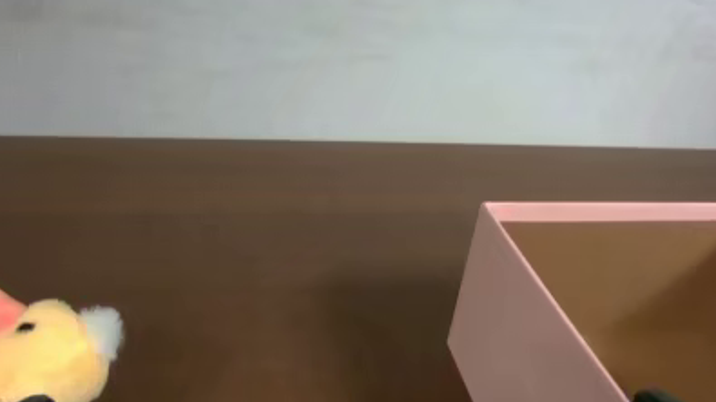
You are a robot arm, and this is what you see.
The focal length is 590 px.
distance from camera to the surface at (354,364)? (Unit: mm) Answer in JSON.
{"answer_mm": 350}

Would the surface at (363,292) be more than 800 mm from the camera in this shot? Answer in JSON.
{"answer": false}

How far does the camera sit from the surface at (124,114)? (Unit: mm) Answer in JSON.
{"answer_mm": 588}

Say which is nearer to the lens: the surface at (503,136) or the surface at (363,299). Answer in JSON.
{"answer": "surface at (363,299)"}

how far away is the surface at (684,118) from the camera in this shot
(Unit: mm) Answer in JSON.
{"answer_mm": 717}

